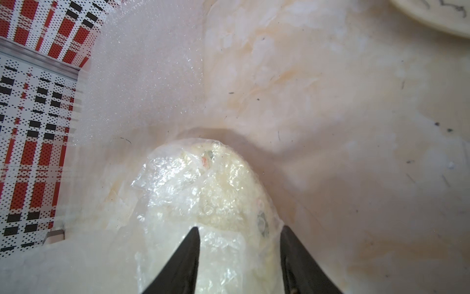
1. Is the loose bubble wrap sheet at x=142, y=89 left or right of the gripper, and by how much, in centimetres? Answer in a sentence.
The TCP must translate sideways to align with the loose bubble wrap sheet at x=142, y=89, by 16.7 centimeters left.
2. Quick check: fingertips to the loose bubble wrap sheet at x=142, y=89, along the approach axis, how far, in centimetres? Answer in a sentence.
The loose bubble wrap sheet at x=142, y=89 lies ahead of the gripper tips, along the gripper axis, by 23.5 centimeters.
